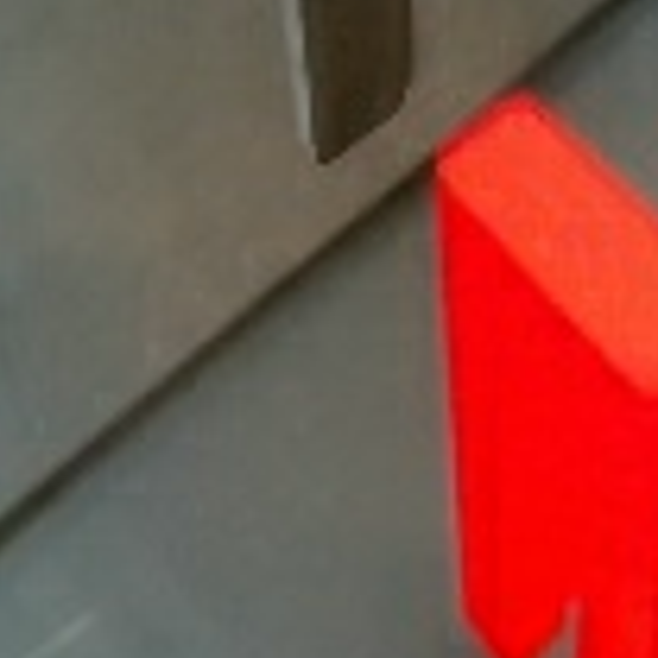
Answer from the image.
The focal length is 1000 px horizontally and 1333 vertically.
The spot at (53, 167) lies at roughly 26.0 centimeters from the camera.
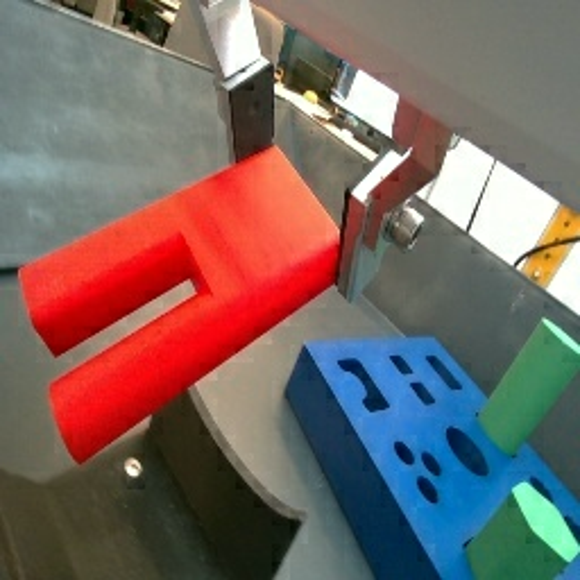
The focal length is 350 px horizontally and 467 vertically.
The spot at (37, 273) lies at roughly 10.6 centimeters from the camera.
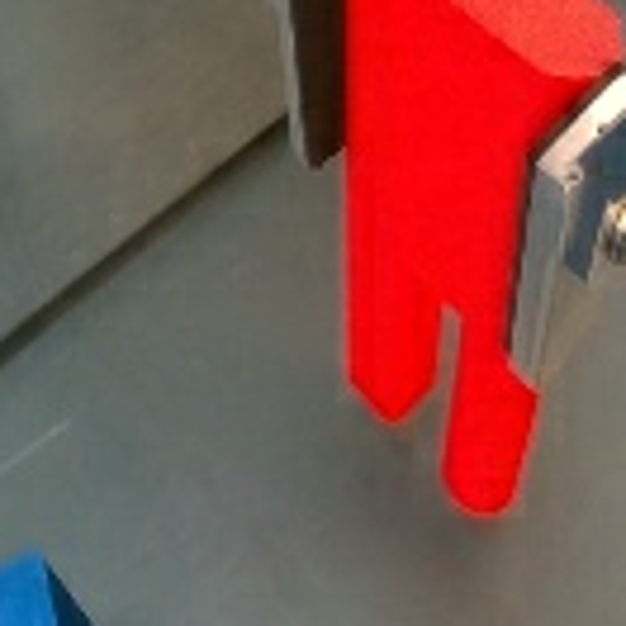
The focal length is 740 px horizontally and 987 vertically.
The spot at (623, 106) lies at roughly 10.2 centimeters from the camera.
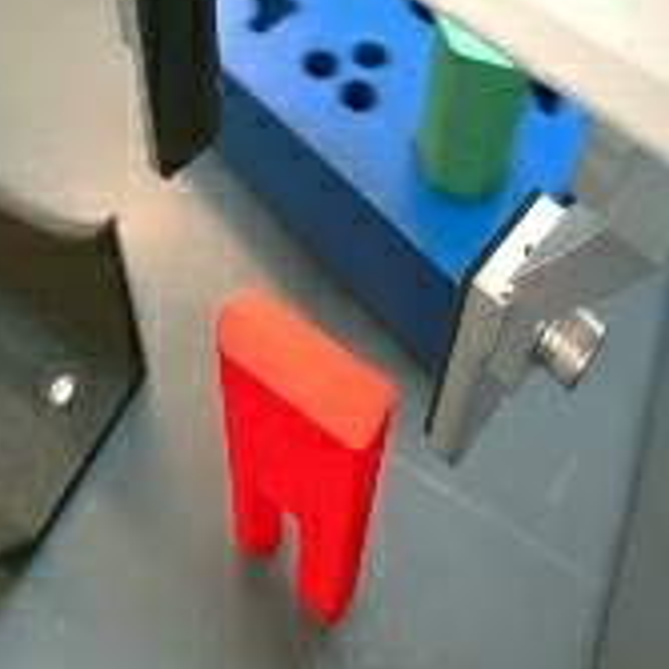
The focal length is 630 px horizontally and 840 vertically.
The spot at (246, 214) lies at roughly 34.0 centimeters from the camera.
